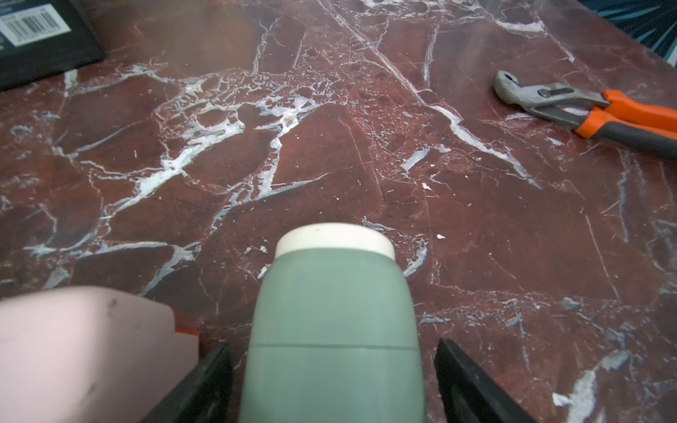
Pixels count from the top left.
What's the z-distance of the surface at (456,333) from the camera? 15.0 centimetres
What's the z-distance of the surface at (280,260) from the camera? 8.7 centimetres
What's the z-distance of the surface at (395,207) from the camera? 18.7 centimetres
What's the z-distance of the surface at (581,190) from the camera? 20.5 centimetres
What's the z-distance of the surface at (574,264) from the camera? 17.4 centimetres
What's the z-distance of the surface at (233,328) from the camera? 14.4 centimetres
